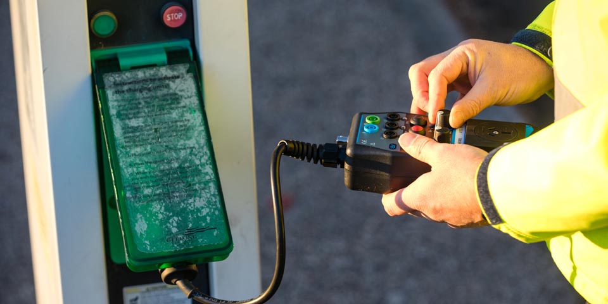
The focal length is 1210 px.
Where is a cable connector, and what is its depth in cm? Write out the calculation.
Position in the image: (318, 152)
Edge pixels: (278, 144), (346, 154)
Apparent size = sqrt((346 - 278)^2 + (154 - 144)^2) = 69 px
Actual size ≈ 8.5 cm
Depth = focal length * actual size / apparent size = 1210 * 8.5 / 69 = 149.1 cm
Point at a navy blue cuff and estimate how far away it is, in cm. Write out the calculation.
Position in the image: (486, 190)
Edge pixels: (486, 155), (489, 223)
Apparent size = sqrt((489 - 486)^2 + (223 - 155)^2) = 68 px
Actual size ≈ 7.8 cm
Depth = focal length * actual size / apparent size = 1210 * 7.8 / 68 = 138.8 cm
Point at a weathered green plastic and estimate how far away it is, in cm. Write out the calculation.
Position in the image: (158, 158)
Edge pixels: (139, 46), (175, 265)
Apparent size = sqrt((175 - 139)^2 + (265 - 46)^2) = 222 px
Actual size ≈ 25.3 cm
Depth = focal length * actual size / apparent size = 1210 * 25.3 / 222 = 137.9 cm
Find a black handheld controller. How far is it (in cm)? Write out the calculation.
Position in the image: (399, 166)
Edge pixels: (346, 159), (531, 125)
Apparent size = sqrt((531 - 346)^2 + (159 - 125)^2) = 188 px
Actual size ≈ 23.2 cm
Depth = focal length * actual size / apparent size = 1210 * 23.2 / 188 = 149.3 cm
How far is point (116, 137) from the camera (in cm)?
138.0
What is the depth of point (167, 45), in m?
1.424
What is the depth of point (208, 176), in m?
1.391
